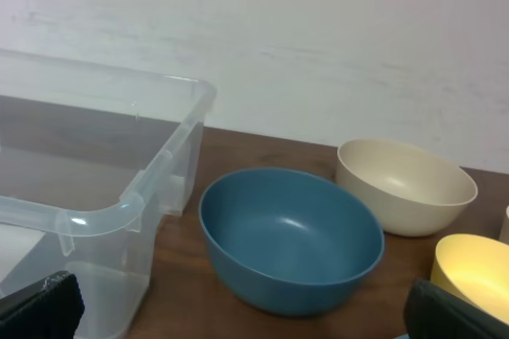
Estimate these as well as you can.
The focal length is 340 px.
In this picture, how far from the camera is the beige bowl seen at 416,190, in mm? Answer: Approximately 479 mm.
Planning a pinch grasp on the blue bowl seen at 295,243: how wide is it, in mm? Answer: Approximately 161 mm.
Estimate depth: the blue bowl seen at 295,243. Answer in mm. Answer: Approximately 369 mm.
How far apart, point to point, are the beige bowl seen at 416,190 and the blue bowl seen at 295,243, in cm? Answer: Approximately 22.6 cm.
